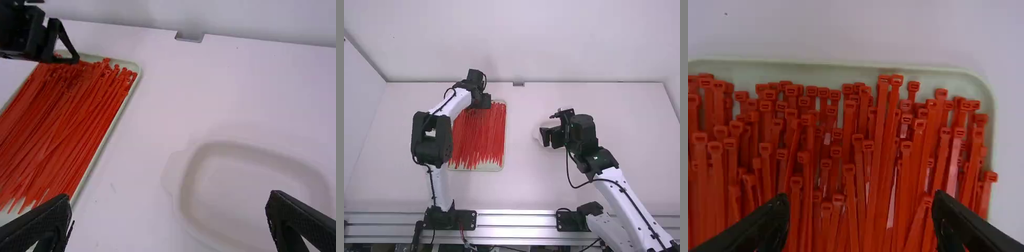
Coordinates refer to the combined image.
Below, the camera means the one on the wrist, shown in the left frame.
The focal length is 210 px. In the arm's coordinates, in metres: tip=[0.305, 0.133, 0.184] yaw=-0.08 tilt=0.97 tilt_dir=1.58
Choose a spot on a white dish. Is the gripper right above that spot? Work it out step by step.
White dish: at (247, 189)
Where the gripper would land: (192, 228)
Offset right in the picture ~ 0.081 m
Offset up in the picture ~ 0.053 m
Picture right, in the arm's axes = (cos(yaw), sin(yaw)) = (cos(-0.08), sin(-0.08)) = (0.997, -0.080)
Picture up, in the arm's axes = (-sin(yaw), cos(yaw)) = (0.080, 0.997)
Move = offset right * picture right + offset up * picture up = 0.081 * (0.997, -0.080) + 0.053 * (0.080, 0.997) = (0.085, 0.046) m
New position = tip + move = (0.305, 0.133) + (0.085, 0.046) = (0.390, 0.179) m
Distance to move = sqrt(0.085**2 + 0.046**2) = 0.097 m
Lined up (within 0.02 m)? 0.097 >= 0.02, so no
